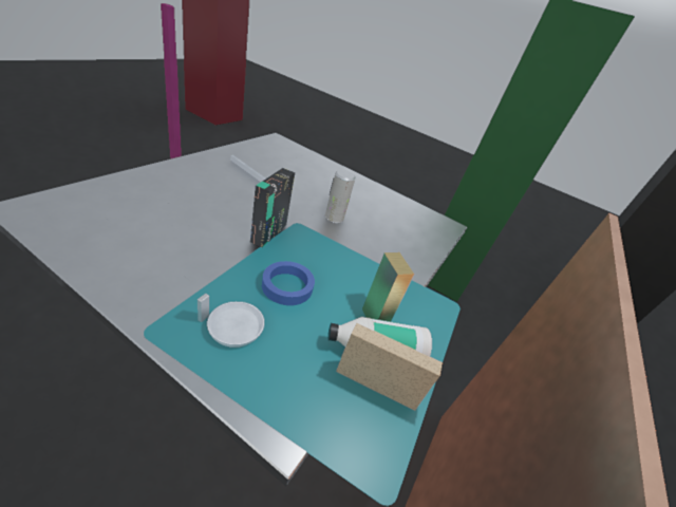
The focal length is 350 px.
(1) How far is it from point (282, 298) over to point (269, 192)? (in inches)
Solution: about 8.4 inches
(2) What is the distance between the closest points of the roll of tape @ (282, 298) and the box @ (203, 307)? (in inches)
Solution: about 4.4 inches
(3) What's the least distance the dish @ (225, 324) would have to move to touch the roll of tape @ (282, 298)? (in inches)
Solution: about 1.8 inches
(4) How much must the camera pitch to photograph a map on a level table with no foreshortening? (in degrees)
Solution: about 53°
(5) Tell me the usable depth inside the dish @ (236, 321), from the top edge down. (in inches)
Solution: about 0.5 inches
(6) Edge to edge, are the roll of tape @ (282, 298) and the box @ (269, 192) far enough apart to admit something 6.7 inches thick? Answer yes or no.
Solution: no
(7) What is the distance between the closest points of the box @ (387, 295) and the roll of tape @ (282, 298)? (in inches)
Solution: about 4.2 inches
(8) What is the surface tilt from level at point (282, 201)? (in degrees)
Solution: about 90°
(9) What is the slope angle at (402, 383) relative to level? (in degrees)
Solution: about 90°
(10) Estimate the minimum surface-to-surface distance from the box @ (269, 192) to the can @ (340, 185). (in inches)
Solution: about 4.6 inches
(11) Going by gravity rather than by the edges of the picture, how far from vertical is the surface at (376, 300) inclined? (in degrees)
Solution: about 0°
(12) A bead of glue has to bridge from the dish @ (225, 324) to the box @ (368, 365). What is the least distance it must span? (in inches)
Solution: about 5.5 inches
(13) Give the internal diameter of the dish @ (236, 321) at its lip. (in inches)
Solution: about 3.5 inches
